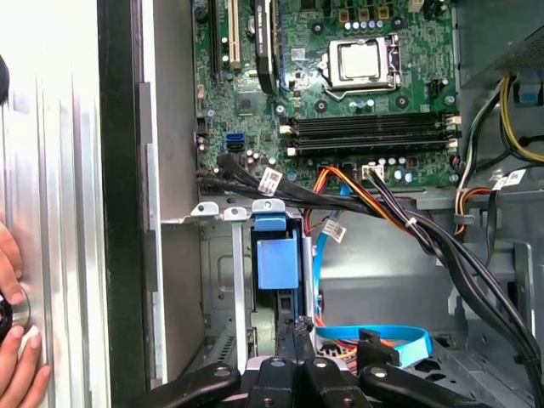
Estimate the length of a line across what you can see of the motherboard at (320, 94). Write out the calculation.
Actual size ≈ 24.2 cm
Opposite edges: (196, 94), (456, 94)
Apparent size = 456 − 196 = 260 px
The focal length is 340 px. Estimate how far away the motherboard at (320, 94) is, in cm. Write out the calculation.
Depth = focal length × actual size ÷ apparent size = 340 × 24.2 ÷ 260 = 31.6 cm
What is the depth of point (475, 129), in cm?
30.2
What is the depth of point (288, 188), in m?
0.250
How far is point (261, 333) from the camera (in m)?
0.184
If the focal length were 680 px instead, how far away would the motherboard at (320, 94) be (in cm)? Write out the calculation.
Depth = focal length × actual size ÷ apparent size = 680 × 24.2 ÷ 260 = 63.3 cm
